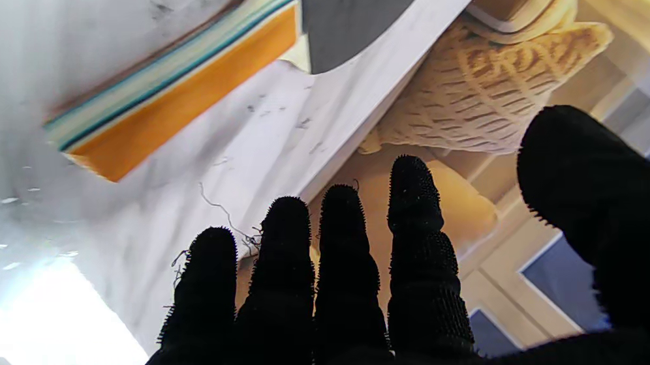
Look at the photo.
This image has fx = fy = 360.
distance from the surface at (442, 158) to the surface at (417, 114): 7.0 cm
viewer distance to the surface at (146, 296): 29.5 cm
the surface at (55, 174) vs the surface at (599, 56) closest: the surface at (55, 174)
the surface at (417, 114) depth (from camera): 47.9 cm
the surface at (501, 311) to the surface at (599, 56) straight line: 33.1 cm
camera-to-surface at (442, 158) distance: 46.9 cm
the surface at (501, 311)/the surface at (49, 59) closer to camera: the surface at (49, 59)
